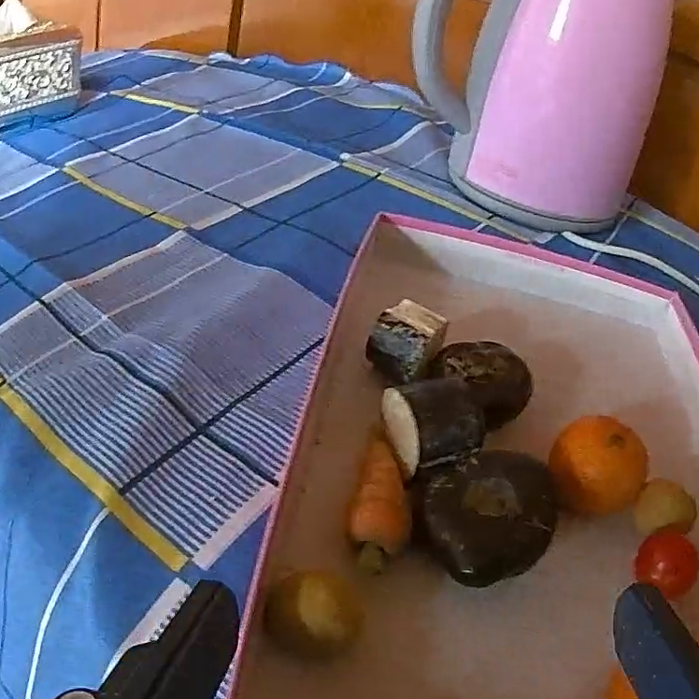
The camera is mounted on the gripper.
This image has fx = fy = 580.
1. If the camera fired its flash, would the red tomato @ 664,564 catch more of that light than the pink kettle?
Yes.
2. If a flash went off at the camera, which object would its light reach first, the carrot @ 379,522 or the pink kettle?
The carrot.
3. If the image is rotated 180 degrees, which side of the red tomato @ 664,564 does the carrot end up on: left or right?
Right.
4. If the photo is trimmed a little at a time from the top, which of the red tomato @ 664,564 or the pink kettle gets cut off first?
The pink kettle.
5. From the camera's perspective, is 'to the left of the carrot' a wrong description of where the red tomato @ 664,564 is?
Yes.
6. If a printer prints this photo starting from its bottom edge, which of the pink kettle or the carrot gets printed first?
The carrot.
